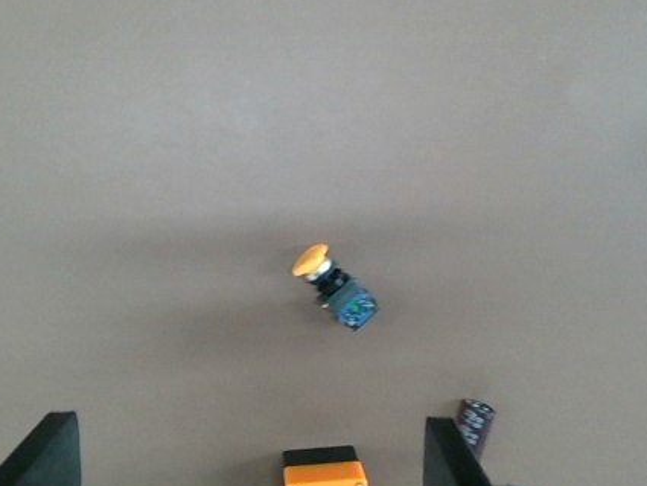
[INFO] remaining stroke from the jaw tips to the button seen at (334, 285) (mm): 368
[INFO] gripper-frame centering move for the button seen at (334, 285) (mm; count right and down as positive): [+49, +45]
